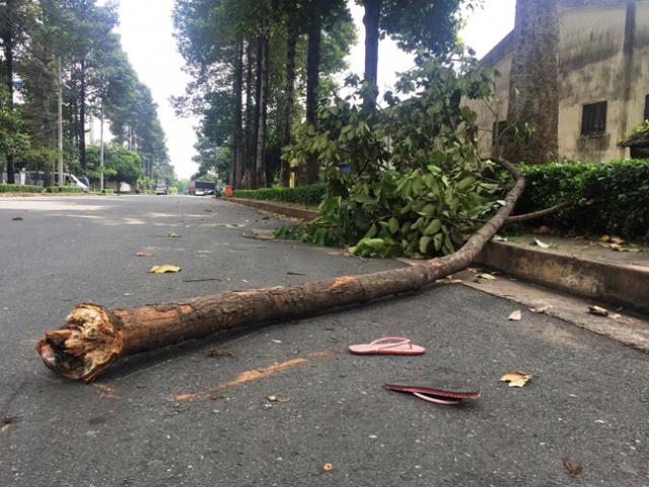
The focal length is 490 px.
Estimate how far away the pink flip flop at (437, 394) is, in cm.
194.8
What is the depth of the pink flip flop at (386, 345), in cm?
249.6
